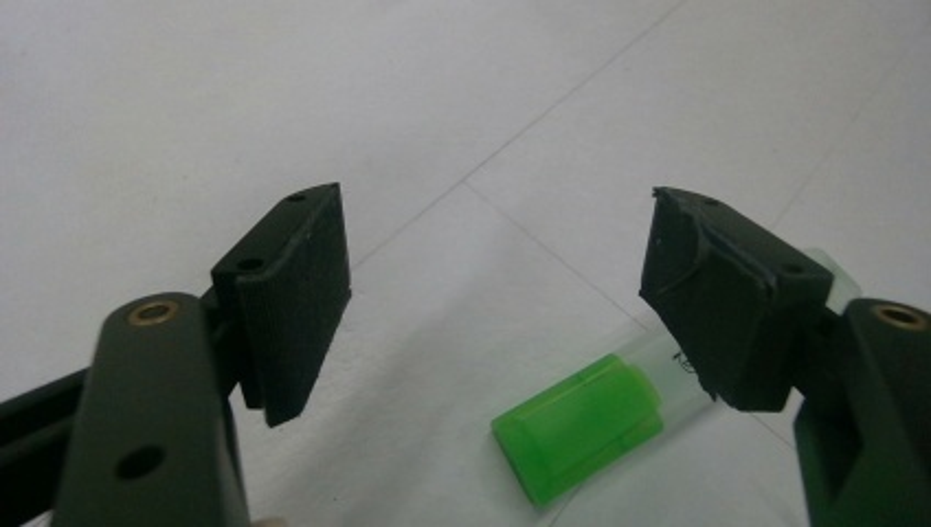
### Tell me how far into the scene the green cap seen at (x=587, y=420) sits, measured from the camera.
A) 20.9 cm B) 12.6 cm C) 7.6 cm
B

